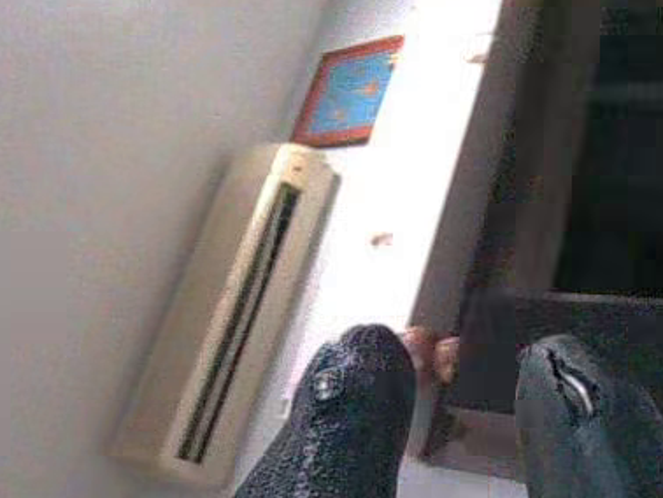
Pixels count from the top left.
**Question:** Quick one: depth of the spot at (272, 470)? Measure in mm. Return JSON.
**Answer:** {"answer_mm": 69}

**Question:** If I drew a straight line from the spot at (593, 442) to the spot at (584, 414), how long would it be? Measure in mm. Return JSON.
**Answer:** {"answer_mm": 4}

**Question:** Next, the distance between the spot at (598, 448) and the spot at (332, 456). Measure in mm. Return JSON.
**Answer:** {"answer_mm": 26}

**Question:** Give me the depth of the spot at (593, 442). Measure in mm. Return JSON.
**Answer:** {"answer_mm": 67}

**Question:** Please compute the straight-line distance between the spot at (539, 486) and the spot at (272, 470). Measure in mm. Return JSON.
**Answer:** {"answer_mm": 28}

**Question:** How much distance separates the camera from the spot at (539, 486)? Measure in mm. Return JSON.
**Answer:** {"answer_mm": 72}

